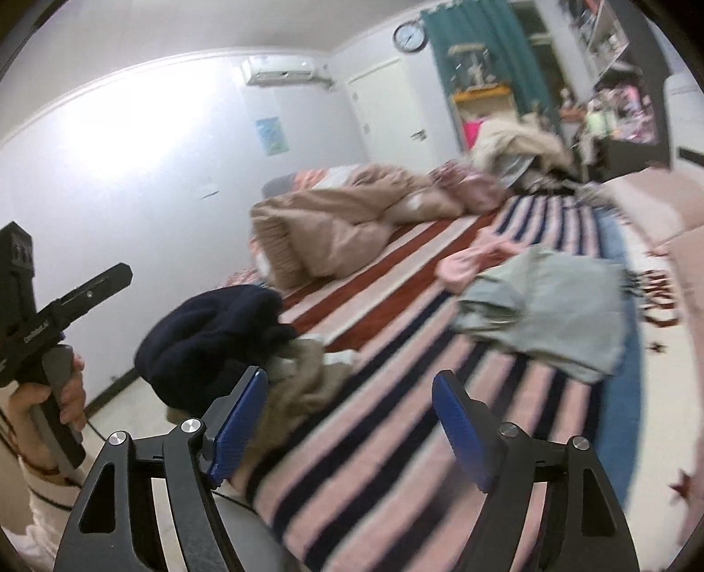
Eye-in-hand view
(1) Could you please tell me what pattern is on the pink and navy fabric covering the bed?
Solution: It has a pattern of stripes.
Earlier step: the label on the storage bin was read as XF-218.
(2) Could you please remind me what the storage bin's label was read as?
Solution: XF-218
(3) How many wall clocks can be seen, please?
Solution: One clock
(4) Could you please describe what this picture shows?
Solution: A gripper's jaws point towards a bed with rumpled clothes and bedding on it, while a hand on the left holds another device in a room with pale walls.
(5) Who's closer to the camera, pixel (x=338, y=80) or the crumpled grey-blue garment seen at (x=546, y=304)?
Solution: the crumpled grey-blue garment seen at (x=546, y=304)
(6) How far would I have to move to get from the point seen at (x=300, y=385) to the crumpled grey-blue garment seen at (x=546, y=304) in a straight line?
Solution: approximately 366 millimetres
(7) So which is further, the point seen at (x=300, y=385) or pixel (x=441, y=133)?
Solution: pixel (x=441, y=133)
